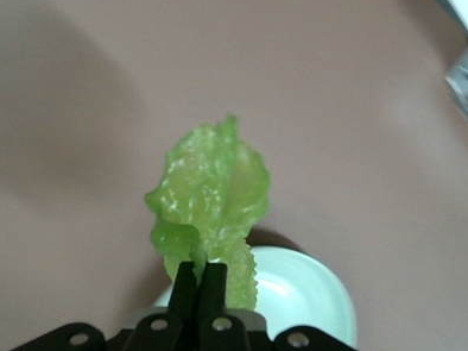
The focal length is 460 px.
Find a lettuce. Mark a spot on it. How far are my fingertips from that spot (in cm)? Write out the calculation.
Where the fingertips would meet: at (201, 306), depth ≈ 16.4 cm
Lettuce: at (209, 198), depth ≈ 15.6 cm
Forward = object depth - fingertip depth = 15.6 - 16.4 = -0.8 cm
Right of the fingertips ≈ 0.3 cm
Down from the fingertips ≈ -4.0 cm
Total distance = √(forward² + right² + down²) = √((-0.8)² + 0.3² + (-4.0)²) = 4.1 cm
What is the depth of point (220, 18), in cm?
35.4
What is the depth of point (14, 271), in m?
0.334
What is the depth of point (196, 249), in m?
0.154
